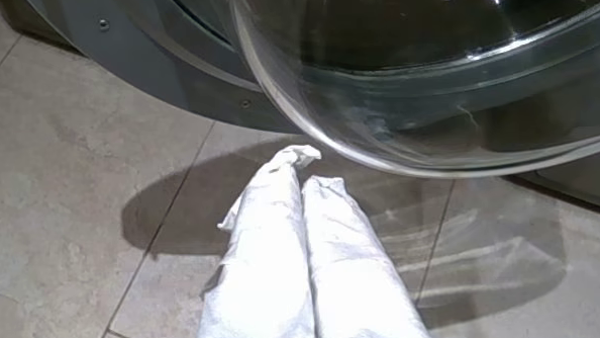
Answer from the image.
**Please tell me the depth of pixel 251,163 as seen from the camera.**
About 36.2 inches

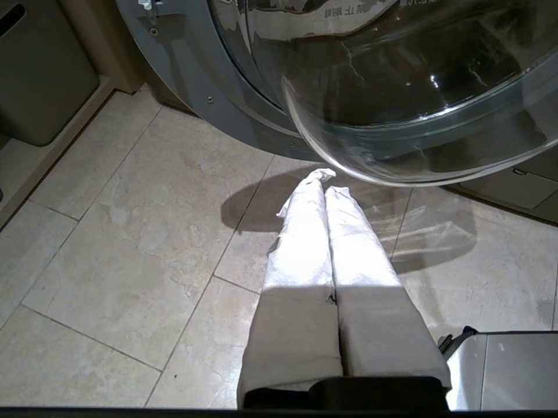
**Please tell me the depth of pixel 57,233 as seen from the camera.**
About 35.4 inches

